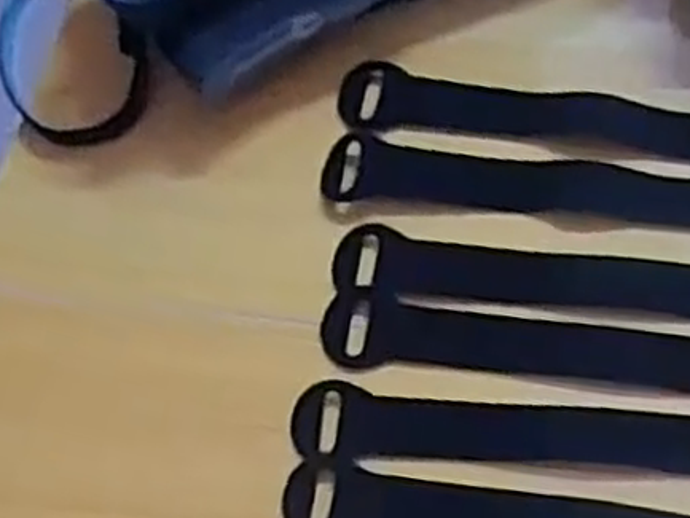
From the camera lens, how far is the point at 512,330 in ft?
1.117

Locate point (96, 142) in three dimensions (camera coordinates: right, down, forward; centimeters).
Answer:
(-8.2, -3.9, 40.2)

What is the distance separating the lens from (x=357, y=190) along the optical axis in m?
0.371

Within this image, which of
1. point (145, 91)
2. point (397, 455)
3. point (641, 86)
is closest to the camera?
point (397, 455)

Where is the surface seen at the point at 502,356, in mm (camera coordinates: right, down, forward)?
(52, 32, 339)

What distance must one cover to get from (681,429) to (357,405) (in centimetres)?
10.4

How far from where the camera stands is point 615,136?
0.361 metres

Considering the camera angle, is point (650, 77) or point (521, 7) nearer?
point (650, 77)

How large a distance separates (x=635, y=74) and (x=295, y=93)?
0.420 feet

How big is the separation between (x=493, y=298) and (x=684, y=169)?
0.269ft

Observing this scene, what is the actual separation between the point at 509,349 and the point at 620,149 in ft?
0.276

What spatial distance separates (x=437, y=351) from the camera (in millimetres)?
341

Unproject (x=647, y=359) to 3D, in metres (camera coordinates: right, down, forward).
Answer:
(0.100, 0.032, 0.329)

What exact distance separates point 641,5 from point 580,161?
0.072m

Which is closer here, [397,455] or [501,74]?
[397,455]

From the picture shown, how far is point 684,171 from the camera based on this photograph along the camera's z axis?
0.348m

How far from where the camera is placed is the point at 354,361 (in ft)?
1.119

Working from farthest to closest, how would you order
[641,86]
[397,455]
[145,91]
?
1. [145,91]
2. [641,86]
3. [397,455]

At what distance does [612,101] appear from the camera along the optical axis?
1.206 ft

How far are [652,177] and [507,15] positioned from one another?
93 millimetres

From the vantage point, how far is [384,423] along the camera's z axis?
1.086ft

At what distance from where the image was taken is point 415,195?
14.50 inches
